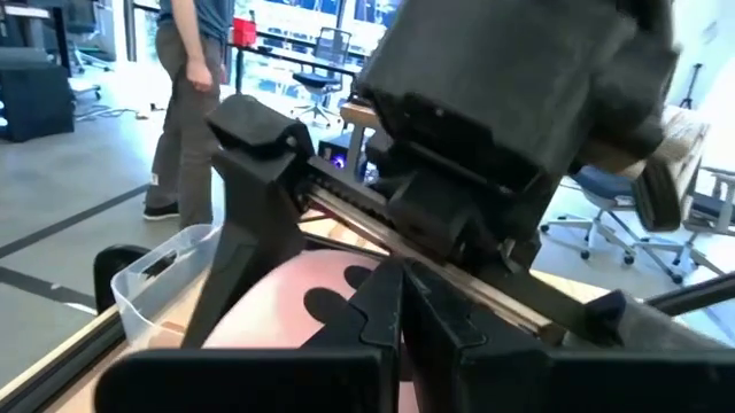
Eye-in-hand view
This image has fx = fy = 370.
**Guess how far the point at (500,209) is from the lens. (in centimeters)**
11.6 centimetres

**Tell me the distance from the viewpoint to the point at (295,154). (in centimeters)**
13.3 centimetres

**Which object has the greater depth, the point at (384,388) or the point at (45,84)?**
The point at (45,84)

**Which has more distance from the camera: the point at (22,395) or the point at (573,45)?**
The point at (22,395)

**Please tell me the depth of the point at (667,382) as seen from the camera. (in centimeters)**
3.6 centimetres

